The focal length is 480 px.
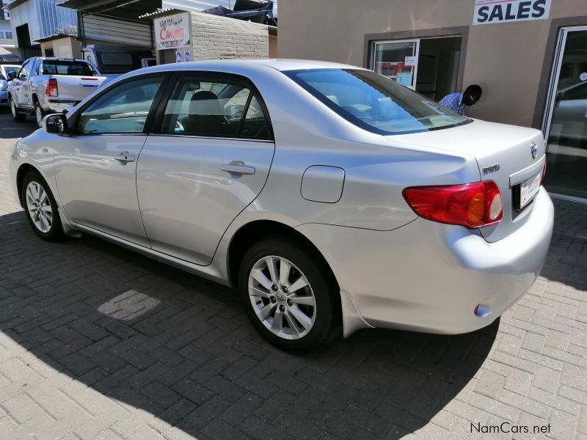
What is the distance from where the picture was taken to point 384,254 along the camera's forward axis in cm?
233

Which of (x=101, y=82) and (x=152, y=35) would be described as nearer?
(x=101, y=82)

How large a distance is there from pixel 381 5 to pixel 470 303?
6.79 m

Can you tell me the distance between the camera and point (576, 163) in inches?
269

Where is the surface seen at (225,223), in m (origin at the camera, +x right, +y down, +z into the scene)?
(-0.42, 0.02, 2.95)

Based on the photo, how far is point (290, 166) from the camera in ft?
8.62

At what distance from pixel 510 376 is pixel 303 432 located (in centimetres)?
126

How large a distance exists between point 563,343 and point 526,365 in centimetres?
43

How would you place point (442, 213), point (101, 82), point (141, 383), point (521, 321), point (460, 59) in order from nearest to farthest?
1. point (442, 213)
2. point (141, 383)
3. point (521, 321)
4. point (460, 59)
5. point (101, 82)

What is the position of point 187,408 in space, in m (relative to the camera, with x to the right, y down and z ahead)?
(-0.55, 0.97, 2.47)

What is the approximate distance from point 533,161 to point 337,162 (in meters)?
1.18

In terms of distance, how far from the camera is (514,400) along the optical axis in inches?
99.6

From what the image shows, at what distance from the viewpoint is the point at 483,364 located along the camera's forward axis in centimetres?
283

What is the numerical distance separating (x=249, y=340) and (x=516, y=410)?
61.9 inches

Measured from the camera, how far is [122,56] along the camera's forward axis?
17344mm

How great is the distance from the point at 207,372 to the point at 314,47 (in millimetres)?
7489

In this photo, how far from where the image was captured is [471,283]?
223 cm

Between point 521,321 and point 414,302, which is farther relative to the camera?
point 521,321

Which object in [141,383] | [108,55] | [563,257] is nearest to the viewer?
[141,383]

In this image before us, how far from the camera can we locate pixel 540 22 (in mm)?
6219

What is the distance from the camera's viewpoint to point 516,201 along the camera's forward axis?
2.52 meters

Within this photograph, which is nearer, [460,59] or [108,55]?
[460,59]

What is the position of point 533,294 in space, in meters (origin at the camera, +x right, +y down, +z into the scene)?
(1.87, 0.58, 3.73)
